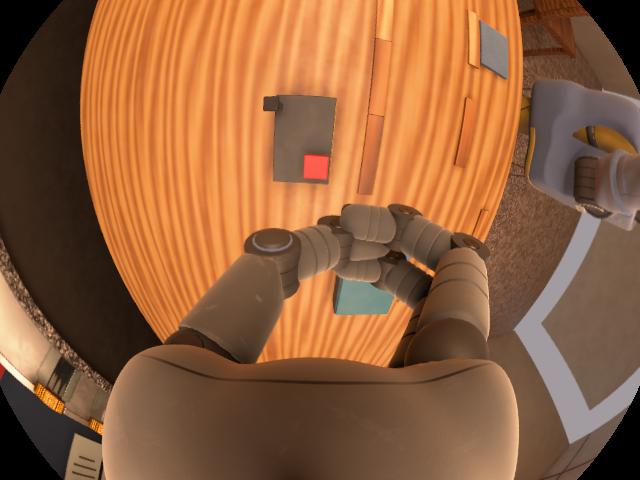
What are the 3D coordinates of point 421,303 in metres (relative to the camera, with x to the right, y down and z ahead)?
(0.052, 0.033, 0.098)

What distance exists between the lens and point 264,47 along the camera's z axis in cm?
24.6

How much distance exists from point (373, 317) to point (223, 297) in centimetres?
59.7

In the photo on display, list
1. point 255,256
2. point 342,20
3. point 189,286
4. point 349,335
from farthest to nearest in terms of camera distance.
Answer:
1. point 349,335
2. point 189,286
3. point 342,20
4. point 255,256

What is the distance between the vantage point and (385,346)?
0.686 m

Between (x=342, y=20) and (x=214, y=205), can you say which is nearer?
(x=342, y=20)

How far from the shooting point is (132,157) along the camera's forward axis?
0.318 m

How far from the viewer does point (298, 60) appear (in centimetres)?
26.4

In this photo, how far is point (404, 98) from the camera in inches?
11.76

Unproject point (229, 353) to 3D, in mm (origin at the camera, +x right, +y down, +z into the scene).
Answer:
(-26, 33, 52)

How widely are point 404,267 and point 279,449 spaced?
11.4 centimetres

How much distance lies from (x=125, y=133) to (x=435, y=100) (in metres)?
0.651

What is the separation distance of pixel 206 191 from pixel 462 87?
559 millimetres

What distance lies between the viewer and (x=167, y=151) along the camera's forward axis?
1.068 feet

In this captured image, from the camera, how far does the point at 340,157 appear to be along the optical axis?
0.357 metres

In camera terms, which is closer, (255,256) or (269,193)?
(255,256)

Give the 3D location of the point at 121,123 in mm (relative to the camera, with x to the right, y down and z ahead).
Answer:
(-445, -261, 272)

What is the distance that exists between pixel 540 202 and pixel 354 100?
2.549 meters

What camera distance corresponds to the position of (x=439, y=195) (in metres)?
0.397

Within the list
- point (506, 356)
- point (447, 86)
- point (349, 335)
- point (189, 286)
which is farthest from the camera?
point (506, 356)

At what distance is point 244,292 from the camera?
0.217 ft

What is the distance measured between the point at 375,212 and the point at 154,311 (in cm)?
83.5

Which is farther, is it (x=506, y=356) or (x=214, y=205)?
(x=506, y=356)
